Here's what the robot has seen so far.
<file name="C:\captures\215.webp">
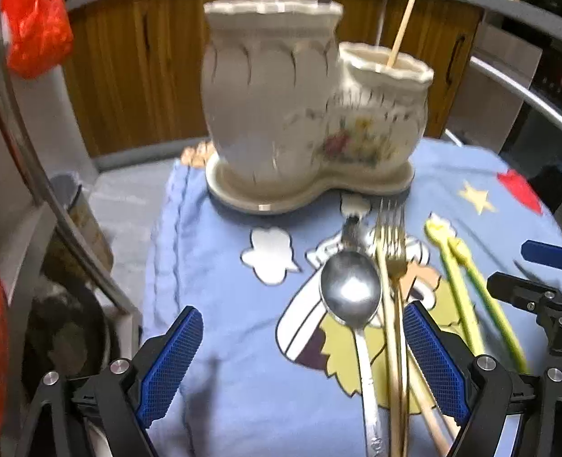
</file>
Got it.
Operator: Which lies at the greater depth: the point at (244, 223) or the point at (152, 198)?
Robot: Looks like the point at (152, 198).
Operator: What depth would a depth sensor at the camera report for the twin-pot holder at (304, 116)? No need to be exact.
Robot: The camera is 6 in from the twin-pot holder at (304, 116).
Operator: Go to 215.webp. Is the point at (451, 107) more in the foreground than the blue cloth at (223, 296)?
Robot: Nope
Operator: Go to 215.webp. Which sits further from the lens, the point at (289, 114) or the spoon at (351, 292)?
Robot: The farther one is the spoon at (351, 292).
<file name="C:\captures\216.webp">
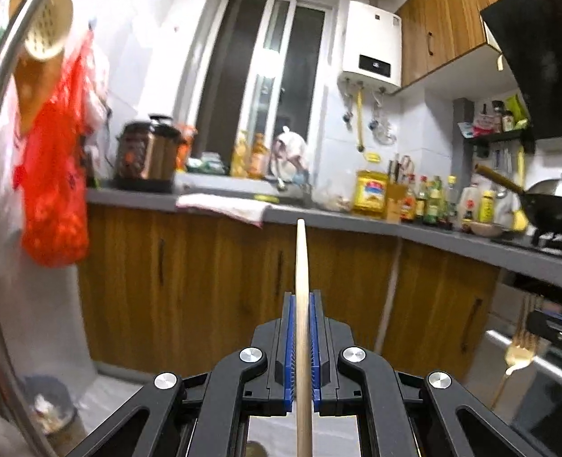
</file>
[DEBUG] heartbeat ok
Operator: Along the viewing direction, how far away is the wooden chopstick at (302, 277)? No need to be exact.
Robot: I'd estimate 5 in.
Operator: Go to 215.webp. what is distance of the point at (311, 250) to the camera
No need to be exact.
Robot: Somewhere near 8 in.
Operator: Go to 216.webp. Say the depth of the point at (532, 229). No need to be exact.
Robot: The depth is 32 in.
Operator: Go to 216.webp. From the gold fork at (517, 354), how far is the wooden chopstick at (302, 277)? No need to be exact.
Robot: Just about 7 in.
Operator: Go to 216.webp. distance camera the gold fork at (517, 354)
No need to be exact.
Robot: Looks like 5 in.
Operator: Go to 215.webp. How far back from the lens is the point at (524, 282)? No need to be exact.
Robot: Close to 5 in.
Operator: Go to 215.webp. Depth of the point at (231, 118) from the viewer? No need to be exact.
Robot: 6 in or so.
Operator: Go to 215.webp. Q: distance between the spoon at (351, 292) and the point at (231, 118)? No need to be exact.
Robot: Just about 5 in.
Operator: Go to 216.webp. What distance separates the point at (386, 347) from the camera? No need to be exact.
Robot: I'd say 37 in.
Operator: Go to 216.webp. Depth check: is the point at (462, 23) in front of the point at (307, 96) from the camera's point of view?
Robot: Yep
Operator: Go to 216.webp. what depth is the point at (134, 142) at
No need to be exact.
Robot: Somewhere near 35 in.
